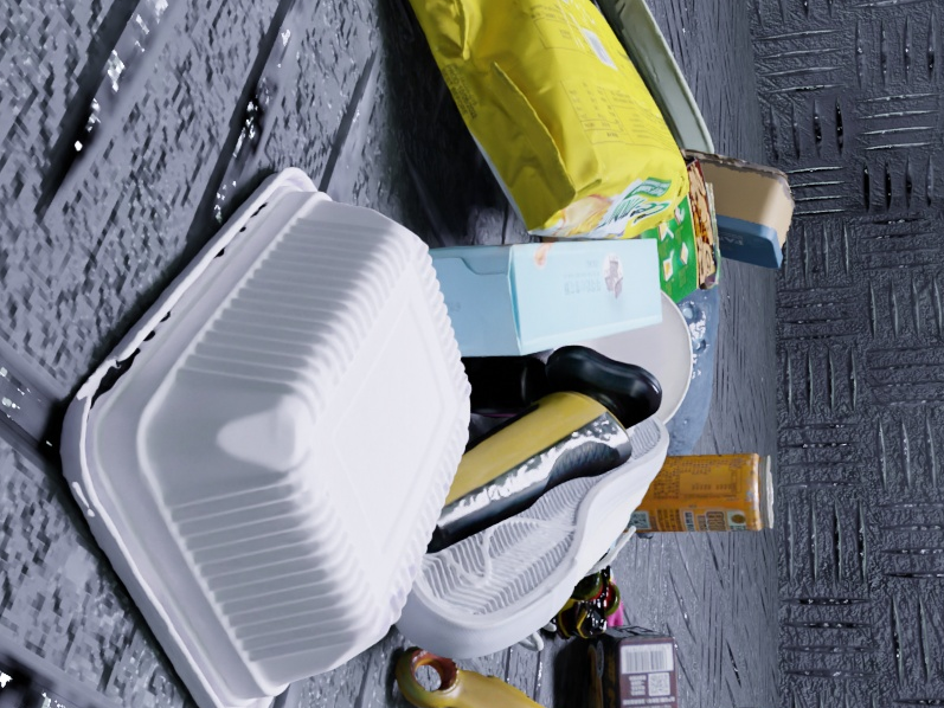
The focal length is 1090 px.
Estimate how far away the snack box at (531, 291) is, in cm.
55.7
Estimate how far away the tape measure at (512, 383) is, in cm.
58.2
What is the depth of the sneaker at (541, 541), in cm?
57.1
